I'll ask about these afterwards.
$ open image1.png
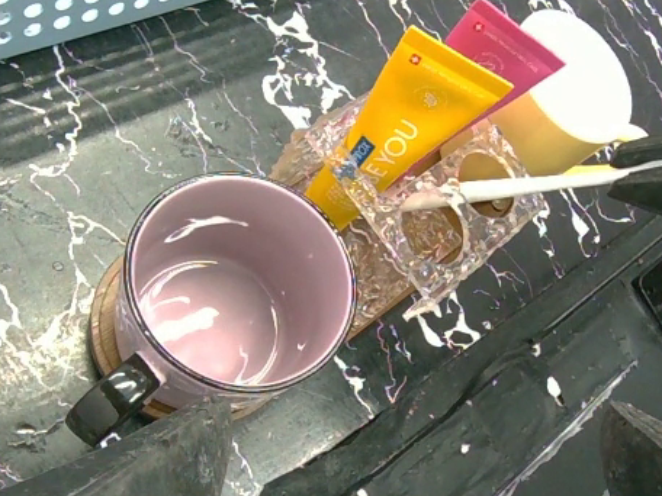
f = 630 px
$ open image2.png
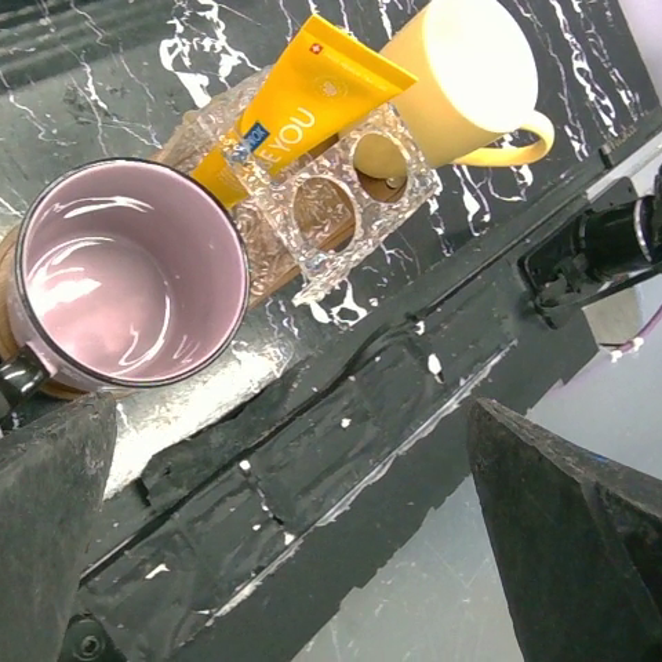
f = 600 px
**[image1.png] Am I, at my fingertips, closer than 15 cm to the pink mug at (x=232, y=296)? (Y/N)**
N

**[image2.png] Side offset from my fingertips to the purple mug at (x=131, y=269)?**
Approximately 8.1 cm to the left.

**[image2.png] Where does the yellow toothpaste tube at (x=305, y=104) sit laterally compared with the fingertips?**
My estimate is 0.5 cm to the right.

